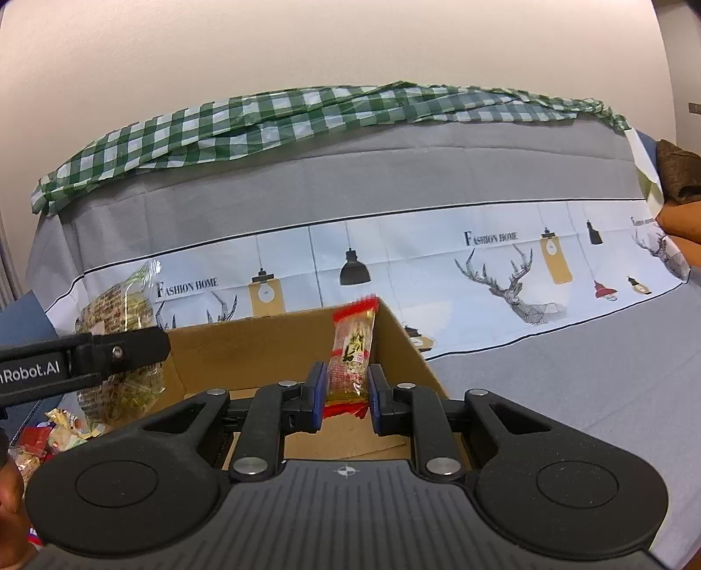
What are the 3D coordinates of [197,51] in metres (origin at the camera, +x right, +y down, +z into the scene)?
(-0.360, -0.584, 0.562)

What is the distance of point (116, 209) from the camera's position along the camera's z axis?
0.510 m

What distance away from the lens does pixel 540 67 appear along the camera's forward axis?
0.674 m

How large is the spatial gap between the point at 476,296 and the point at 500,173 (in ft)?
0.926

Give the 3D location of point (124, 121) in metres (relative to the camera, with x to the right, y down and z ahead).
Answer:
(-0.551, -0.426, 0.583)

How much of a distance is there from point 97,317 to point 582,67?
133.4cm

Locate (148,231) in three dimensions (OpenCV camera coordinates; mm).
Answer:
(-381, -121, 535)

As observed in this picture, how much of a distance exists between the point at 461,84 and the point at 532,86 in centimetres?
24.8

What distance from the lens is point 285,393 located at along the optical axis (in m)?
0.098

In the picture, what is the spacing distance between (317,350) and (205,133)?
1.456 feet

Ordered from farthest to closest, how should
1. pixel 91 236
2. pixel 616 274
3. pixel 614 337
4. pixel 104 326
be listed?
pixel 616 274, pixel 91 236, pixel 614 337, pixel 104 326

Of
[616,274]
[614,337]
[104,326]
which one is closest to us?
[104,326]

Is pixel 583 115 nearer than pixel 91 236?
No

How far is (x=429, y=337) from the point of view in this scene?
0.520 meters

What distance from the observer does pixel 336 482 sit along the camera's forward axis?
5.3 centimetres

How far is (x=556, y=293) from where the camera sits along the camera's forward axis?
57.4 cm

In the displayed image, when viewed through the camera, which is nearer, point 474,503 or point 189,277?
point 474,503

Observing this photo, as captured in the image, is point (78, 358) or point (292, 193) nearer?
point (78, 358)

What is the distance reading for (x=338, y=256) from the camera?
1.944 feet

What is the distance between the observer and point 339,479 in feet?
0.178

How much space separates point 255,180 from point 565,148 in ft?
2.449

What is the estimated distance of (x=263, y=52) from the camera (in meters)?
0.594

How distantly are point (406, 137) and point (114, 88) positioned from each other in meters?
0.740
